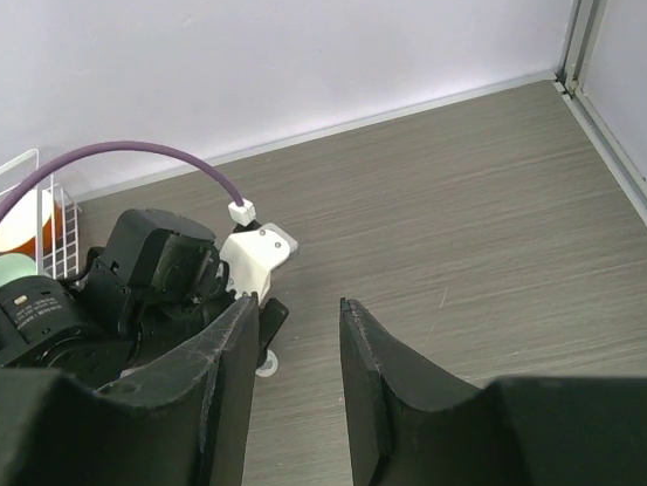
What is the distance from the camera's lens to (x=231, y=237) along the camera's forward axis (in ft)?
1.31

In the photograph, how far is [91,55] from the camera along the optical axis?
2.020ft

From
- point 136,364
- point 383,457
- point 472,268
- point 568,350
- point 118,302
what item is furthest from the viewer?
point 472,268

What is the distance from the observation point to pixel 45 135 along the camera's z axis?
70.6 cm

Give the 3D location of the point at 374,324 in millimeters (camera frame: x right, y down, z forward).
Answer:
(13, 22, 121)

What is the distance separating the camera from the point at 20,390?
32 millimetres

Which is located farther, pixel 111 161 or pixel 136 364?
pixel 111 161

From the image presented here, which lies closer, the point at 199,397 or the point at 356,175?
the point at 199,397

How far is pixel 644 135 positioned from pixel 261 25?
496 mm

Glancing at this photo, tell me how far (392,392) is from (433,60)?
69.3cm

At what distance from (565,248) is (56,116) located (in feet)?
2.39

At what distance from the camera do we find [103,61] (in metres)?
0.62

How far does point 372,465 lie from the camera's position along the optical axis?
80 mm

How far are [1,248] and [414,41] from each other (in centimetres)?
66.6

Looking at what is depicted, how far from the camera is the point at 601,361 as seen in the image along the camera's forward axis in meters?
0.46

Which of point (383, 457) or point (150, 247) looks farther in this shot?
point (150, 247)

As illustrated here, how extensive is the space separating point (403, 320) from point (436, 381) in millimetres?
453

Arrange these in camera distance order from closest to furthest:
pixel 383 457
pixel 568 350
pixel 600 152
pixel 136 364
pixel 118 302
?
pixel 383 457, pixel 118 302, pixel 136 364, pixel 568 350, pixel 600 152

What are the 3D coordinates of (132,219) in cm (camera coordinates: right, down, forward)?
(-13.2, -1.6, 31.1)

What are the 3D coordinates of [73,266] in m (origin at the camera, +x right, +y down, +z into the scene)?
(-0.378, 0.035, 0.672)

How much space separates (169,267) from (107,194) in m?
0.53

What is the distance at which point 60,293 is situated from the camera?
29.3 cm

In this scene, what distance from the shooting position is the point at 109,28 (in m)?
0.59
